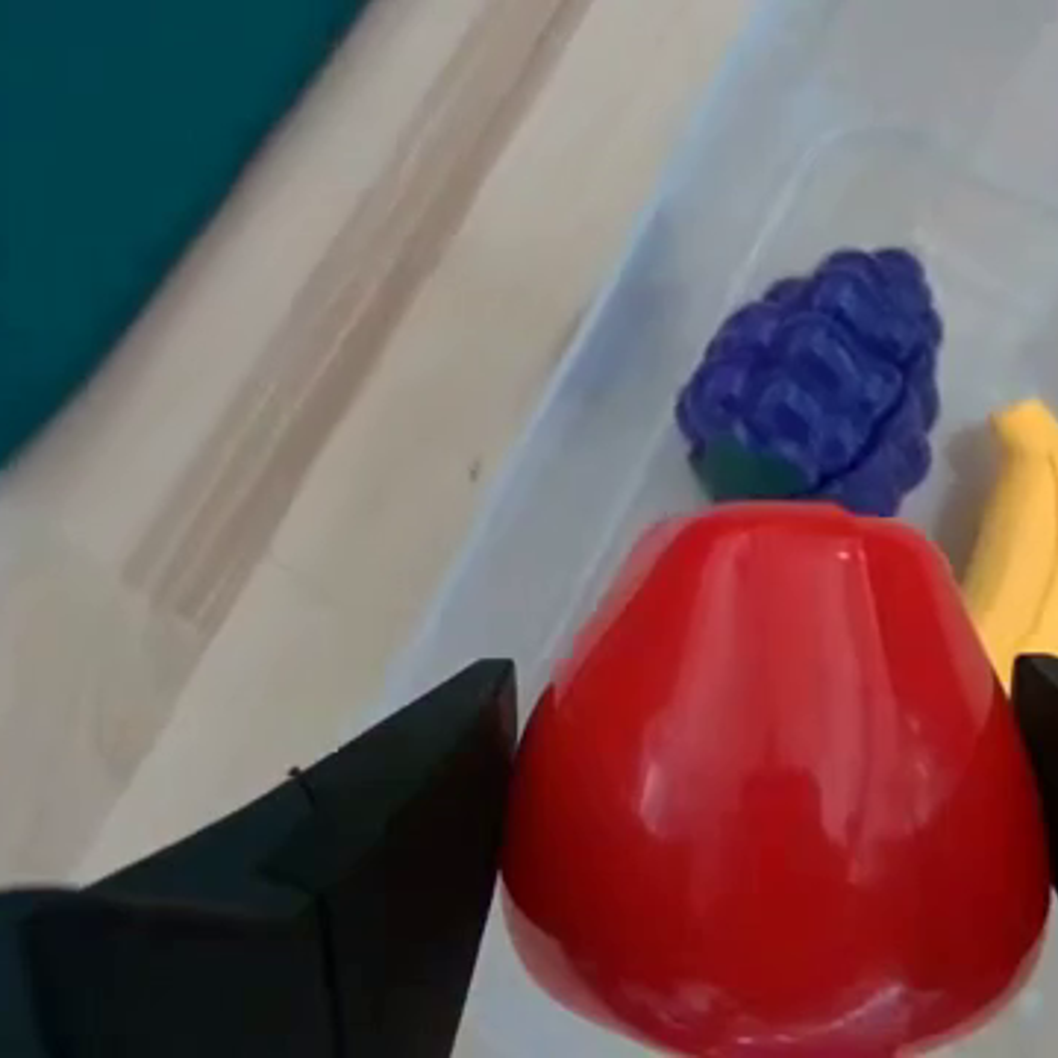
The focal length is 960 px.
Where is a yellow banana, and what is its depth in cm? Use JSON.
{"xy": [1050, 545], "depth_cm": 17.9}
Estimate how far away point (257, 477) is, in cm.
21.7
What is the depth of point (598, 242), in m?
0.22
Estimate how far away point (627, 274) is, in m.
0.22
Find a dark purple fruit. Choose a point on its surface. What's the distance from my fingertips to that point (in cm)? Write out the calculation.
Where the fingertips would meet: at (765, 696), depth ~ 10.9 cm
Dark purple fruit: at (821, 377), depth ~ 16.7 cm
Ahead = object depth - fingertip depth = 16.7 - 10.9 = 5.8 cm
Right of the fingertips ~ 1.6 cm
Down from the fingertips ~ -4.6 cm
Distance = sqrt(ahead**2 + right**2 + down**2) = sqrt(5.8**2 + 1.6**2 + (-4.6)**2) = 7.6 cm
